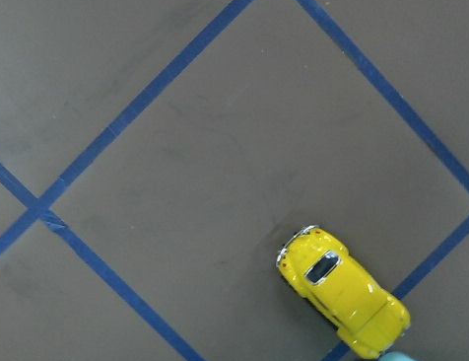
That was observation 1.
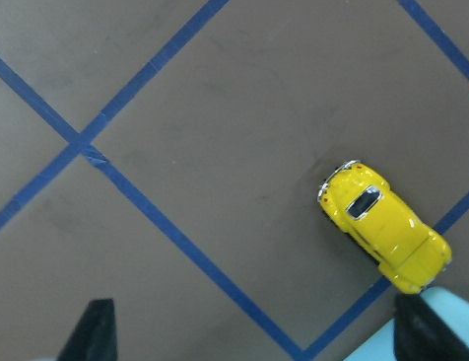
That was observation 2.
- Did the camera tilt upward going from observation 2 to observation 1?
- yes
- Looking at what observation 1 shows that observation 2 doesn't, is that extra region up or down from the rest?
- up
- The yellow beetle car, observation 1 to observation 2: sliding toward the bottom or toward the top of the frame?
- toward the top
